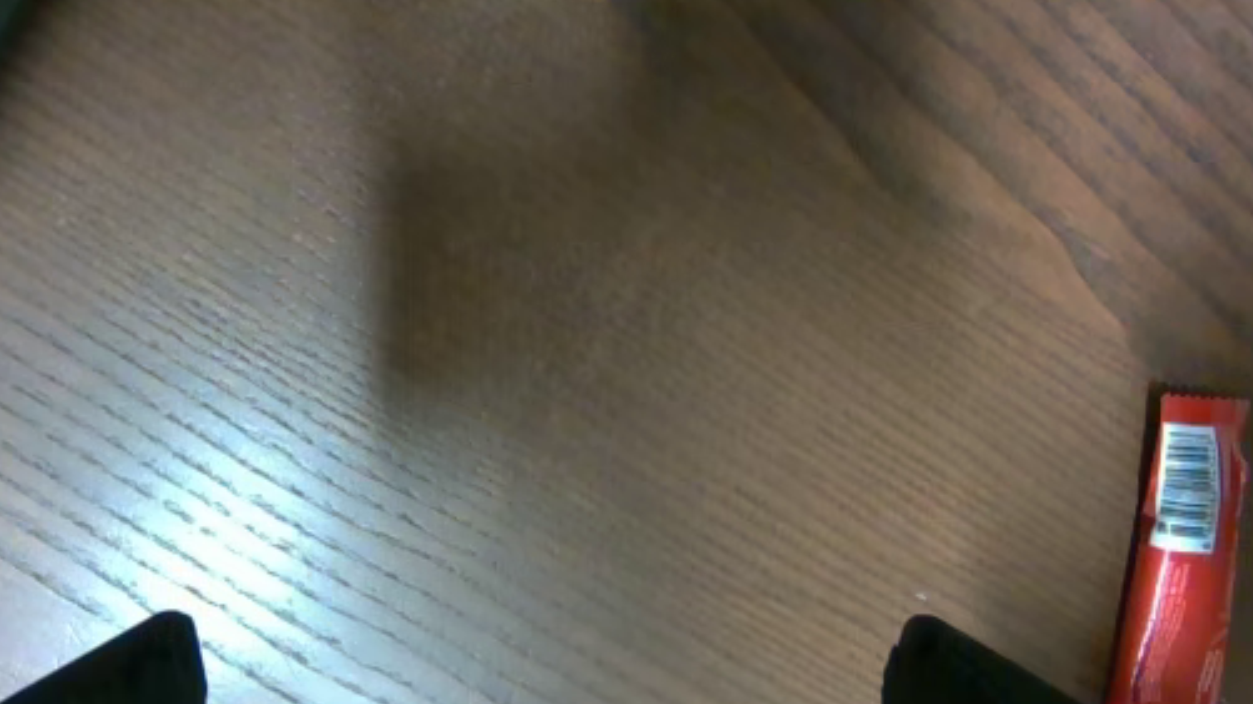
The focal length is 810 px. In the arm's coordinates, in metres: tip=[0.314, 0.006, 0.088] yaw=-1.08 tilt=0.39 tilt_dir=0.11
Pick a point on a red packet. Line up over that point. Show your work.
Red packet: pixel (1161, 700)
Where the gripper would land: (470, 472)
Offset right in the picture: about 0.185 m
Offset up in the picture: about -0.064 m
Picture right, in the arm's axes = (cos(yaw), sin(yaw)) = (cos(-1.08), sin(-1.08)) = (0.471, -0.882)
Picture up, in the arm's axes = (-sin(yaw), cos(yaw)) = (0.882, 0.471)
Move = offset right * picture right + offset up * picture up = 0.185 * (0.471, -0.882) + (-0.064) * (0.882, 0.471) = (0.031, -0.193) m
Goal = tip + move = (0.314, 0.006) + (0.031, -0.193) = (0.345, -0.187) m
Length of the move = sqrt(0.031^2 + (-0.193)^2) = 0.195 m
Lined up before the move (within 0.02 m)? 0.195 >= 0.02, so no
